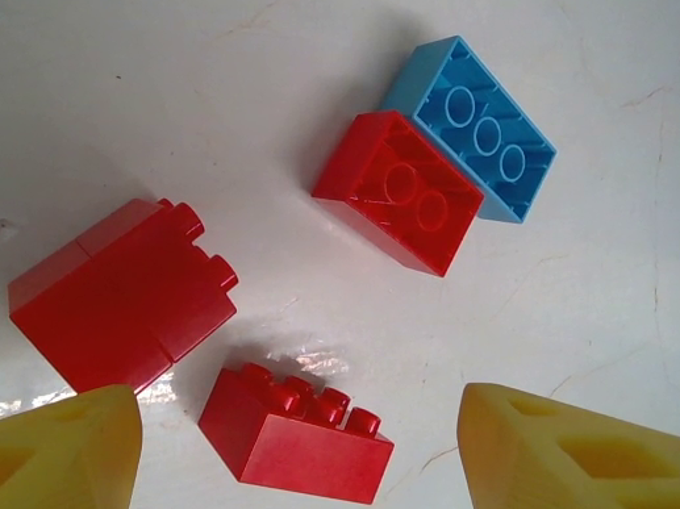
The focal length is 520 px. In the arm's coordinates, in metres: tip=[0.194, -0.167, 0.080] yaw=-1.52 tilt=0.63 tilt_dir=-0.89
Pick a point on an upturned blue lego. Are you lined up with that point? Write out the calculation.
Upturned blue lego: at (470, 128)
Where the gripper would land if lowered vertically: (181, 321)
Gap right in the image ≈ 0.092 m
Gap up in the image ≈ 0.056 m
Image right, in the arm's axes = (cos(yaw), sin(yaw)) = (cos(-1.52), sin(-1.52)) = (0.051, -0.999)
Image up, in the arm's axes = (-sin(yaw), cos(yaw)) = (0.999, 0.051)
Move = gap right * image right + gap up * image up = 0.092 * (0.051, -0.999) + 0.056 * (0.999, 0.051) = (0.061, -0.089) m
Target = tip + move = (0.194, -0.167) + (0.061, -0.089) = (0.255, -0.256) m
Distance to move = sqrt(0.061^2 + (-0.089)^2) = 0.108 m
Lined up (within 0.02 m)? 0.108 >= 0.02, so no
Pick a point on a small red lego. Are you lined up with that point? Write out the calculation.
Small red lego: at (296, 434)
Where the gripper would land if lowered vertically: (181, 321)
Gap right in the image ≈ 0.020 m
Gap up in the image ≈ -0.026 m
Image right, in the arm's axes = (cos(yaw), sin(yaw)) = (cos(-1.52), sin(-1.52)) = (0.051, -0.999)
Image up, in the arm's axes = (-sin(yaw), cos(yaw)) = (0.999, 0.051)
Move = gap right * image right + gap up * image up = 0.020 * (0.051, -0.999) + (-0.026) * (0.999, 0.051) = (-0.025, -0.021) m
Target = tip + move = (0.194, -0.167) + (-0.025, -0.021) = (0.169, -0.188) m
Distance to move = sqrt((-0.025)^2 + (-0.021)^2) = 0.033 m
Lined up (within 0.02 m)? 0.033 >= 0.02, so no
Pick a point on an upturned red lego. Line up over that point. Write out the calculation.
Upturned red lego: at (397, 188)
Where the gripper would land if lowered vertically: (181, 321)
Gap right in the image ≈ 0.061 m
Gap up in the image ≈ 0.037 m
Image right, in the arm's axes = (cos(yaw), sin(yaw)) = (cos(-1.52), sin(-1.52)) = (0.051, -0.999)
Image up, in the arm's axes = (-sin(yaw), cos(yaw)) = (0.999, 0.051)
Move = gap right * image right + gap up * image up = 0.061 * (0.051, -0.999) + 0.037 * (0.999, 0.051) = (0.040, -0.059) m
Target = tip + move = (0.194, -0.167) + (0.040, -0.059) = (0.234, -0.226) m
Distance to move = sqrt(0.040^2 + (-0.059)^2) = 0.071 m
Lined up to begin with (within 0.02 m)? 0.071 >= 0.02, so no
